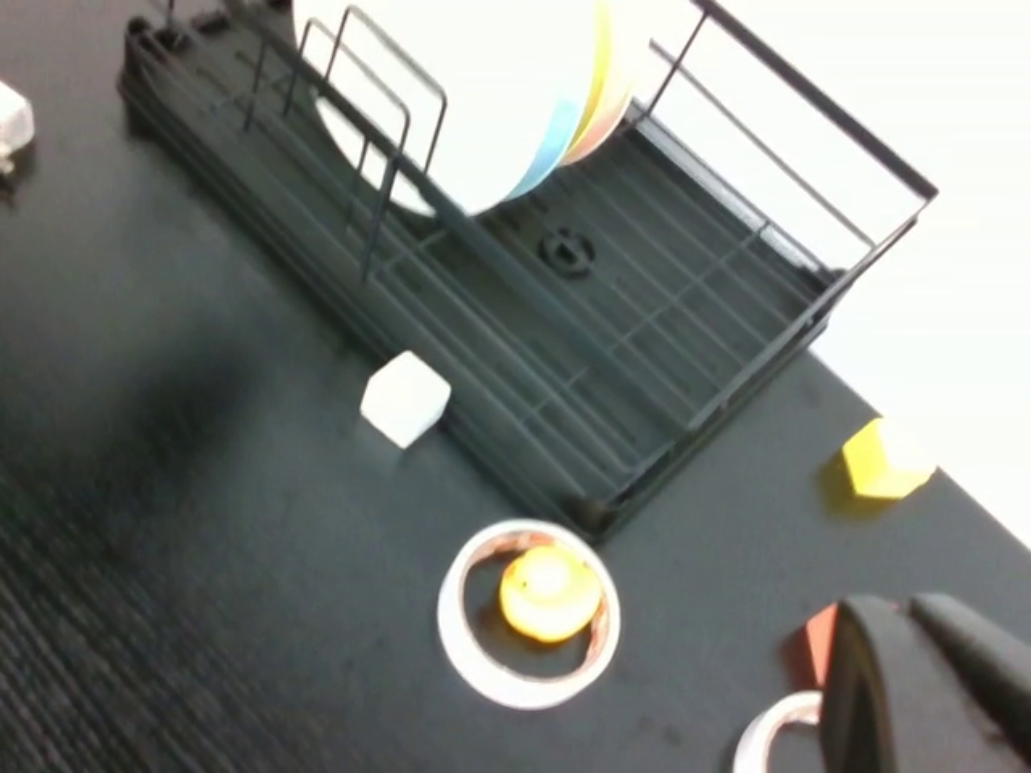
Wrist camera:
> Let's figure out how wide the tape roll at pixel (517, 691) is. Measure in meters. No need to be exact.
About 0.10 metres, judging by the image.
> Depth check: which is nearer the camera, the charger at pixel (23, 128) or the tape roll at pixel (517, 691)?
The tape roll, it seems.
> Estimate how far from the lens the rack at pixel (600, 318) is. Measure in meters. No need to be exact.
That's 0.63 metres.
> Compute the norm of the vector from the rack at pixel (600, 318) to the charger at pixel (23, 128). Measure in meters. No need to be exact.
Approximately 0.36 metres.
